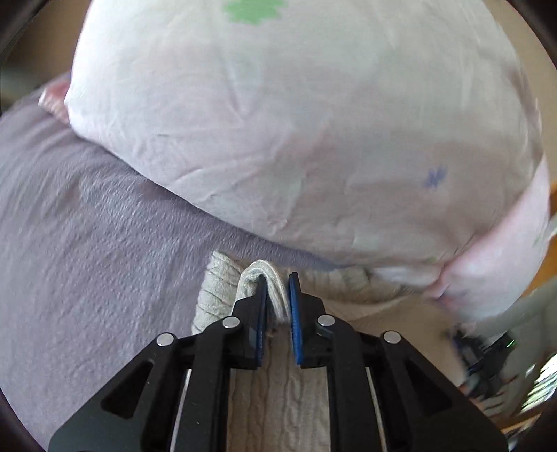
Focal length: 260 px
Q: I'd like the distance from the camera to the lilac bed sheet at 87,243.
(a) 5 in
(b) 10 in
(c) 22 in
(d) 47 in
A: (a)
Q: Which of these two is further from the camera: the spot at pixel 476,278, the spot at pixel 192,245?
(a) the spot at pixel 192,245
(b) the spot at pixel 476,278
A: (b)
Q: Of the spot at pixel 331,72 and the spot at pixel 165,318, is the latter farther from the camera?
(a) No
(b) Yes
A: (b)
